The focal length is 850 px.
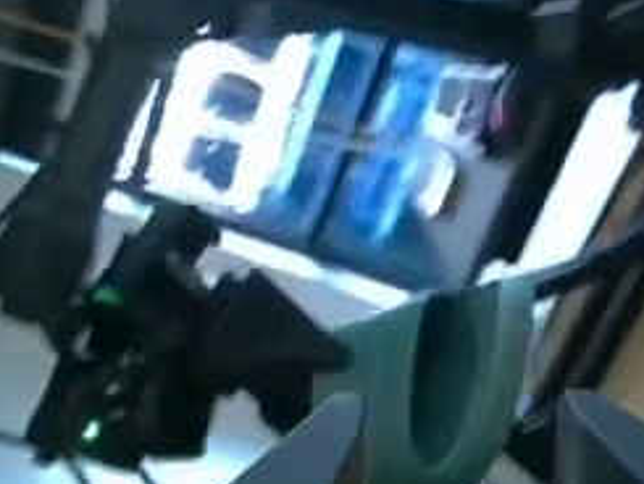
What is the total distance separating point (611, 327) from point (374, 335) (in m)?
0.370

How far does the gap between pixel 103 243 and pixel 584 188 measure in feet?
1.814

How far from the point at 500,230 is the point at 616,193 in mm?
202

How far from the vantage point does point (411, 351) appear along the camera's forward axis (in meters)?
0.407

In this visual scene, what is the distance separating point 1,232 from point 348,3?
0.914 ft

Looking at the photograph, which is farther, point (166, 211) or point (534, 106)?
point (534, 106)

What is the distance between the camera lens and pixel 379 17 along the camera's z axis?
2.042 feet

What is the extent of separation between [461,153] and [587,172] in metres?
0.310

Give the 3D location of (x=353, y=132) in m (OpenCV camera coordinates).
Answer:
(0.137, -0.441, 3.528)

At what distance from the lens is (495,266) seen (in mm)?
1017

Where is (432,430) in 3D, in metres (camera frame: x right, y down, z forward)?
(0.056, 0.094, 0.425)

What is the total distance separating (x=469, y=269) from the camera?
102.7 centimetres

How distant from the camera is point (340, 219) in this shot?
363.1cm

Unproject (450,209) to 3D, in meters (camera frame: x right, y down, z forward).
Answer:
(0.183, -0.045, 1.203)

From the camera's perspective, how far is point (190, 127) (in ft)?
11.936

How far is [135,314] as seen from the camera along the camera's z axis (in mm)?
465

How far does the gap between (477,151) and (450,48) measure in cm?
50.1

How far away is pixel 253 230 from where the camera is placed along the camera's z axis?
366.6 centimetres

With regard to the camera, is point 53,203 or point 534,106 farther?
point 534,106

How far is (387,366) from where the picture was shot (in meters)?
0.412
